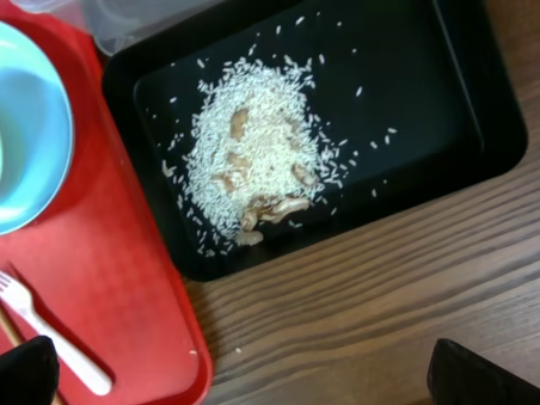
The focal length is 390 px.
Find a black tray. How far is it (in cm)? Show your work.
Position in the image: (425, 65)
Opposite edges: (136, 172), (492, 39)
Apparent size = sqrt((492 - 136)^2 + (172 - 39)^2) = 380 px
Physical size ≈ 27.5 cm
Distance = focal length * physical size / apparent size = 390 * 27.5 / 380 = 28.2 cm
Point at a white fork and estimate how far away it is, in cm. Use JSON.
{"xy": [0, 282], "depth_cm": 36.1}
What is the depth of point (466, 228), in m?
0.311
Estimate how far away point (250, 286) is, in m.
0.339
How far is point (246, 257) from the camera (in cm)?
32.1
